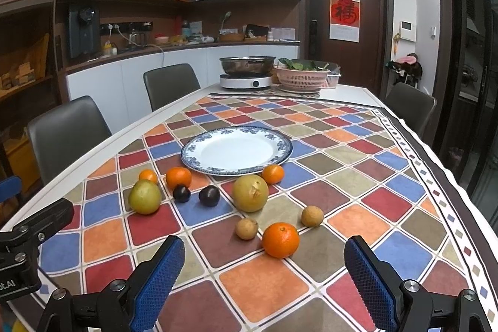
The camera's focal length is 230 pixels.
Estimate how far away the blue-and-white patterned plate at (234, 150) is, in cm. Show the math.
Actual size ≈ 22.0 cm
Edges: (181, 159), (291, 142)
Apparent size = √((291 − 181)² + (159 − 142)²) = 111 px
Depth = focal length × actual size / apparent size = 230 × 22.0 / 111 = 45.6 cm
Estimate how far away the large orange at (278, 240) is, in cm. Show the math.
Actual size ≈ 3.9 cm
Edges: (262, 240), (299, 240)
Apparent size = 299 − 262 = 37 px
Depth = focal length × actual size / apparent size = 230 × 3.9 / 37 = 24.2 cm
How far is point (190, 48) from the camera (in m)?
1.72
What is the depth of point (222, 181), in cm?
37.1
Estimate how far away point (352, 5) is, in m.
1.89
